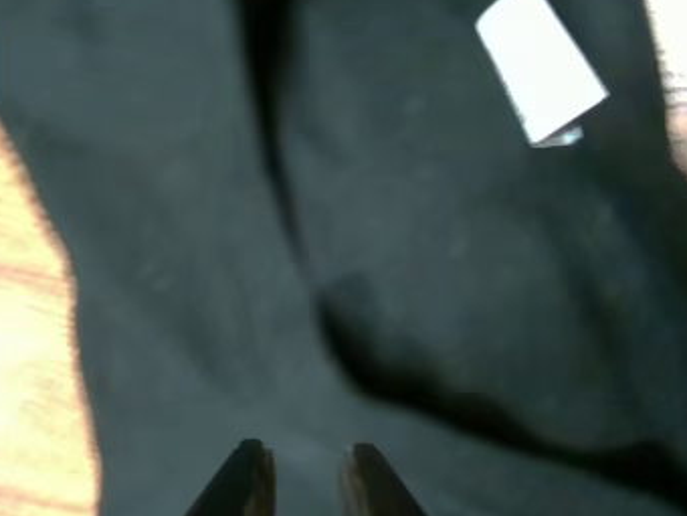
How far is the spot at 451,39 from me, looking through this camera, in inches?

About 7.0 in

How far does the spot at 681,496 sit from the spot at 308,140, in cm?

About 13.8 cm

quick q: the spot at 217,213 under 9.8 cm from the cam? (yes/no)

No

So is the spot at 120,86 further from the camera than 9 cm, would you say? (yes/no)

Yes

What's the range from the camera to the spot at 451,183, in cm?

About 18.3 cm

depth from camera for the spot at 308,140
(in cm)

About 19.4 cm

